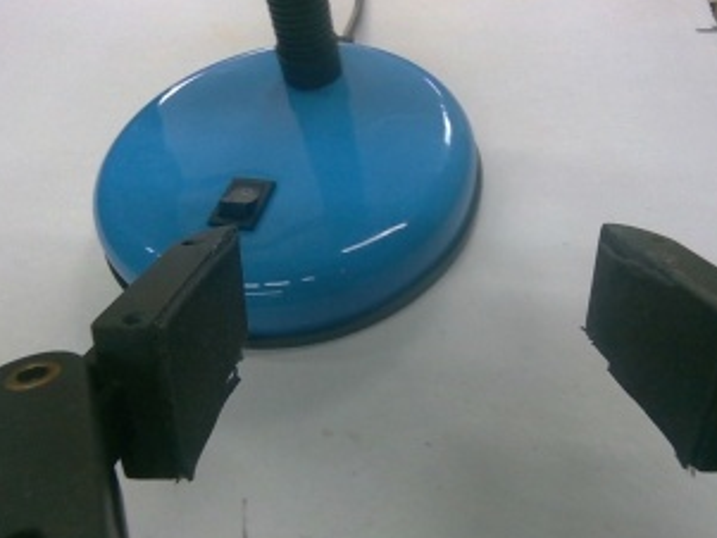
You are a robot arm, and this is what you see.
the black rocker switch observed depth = 163 mm
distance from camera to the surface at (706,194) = 181 mm
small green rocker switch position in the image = not in the image
